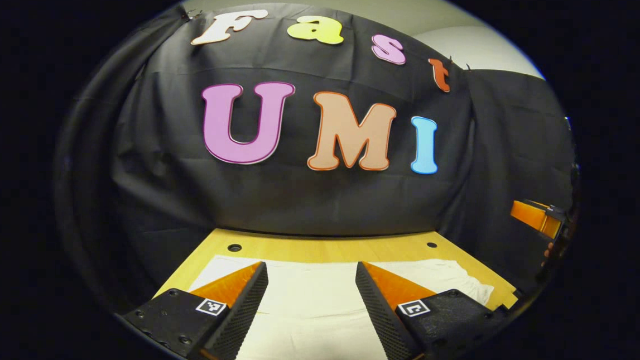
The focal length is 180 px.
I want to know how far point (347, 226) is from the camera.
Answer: around 60.4 cm
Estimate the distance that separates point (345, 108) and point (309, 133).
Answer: around 13.5 cm
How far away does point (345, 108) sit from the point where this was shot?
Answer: around 46.8 cm
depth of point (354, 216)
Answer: around 59.2 cm
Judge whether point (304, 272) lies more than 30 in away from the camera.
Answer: no
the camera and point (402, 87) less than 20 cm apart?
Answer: no
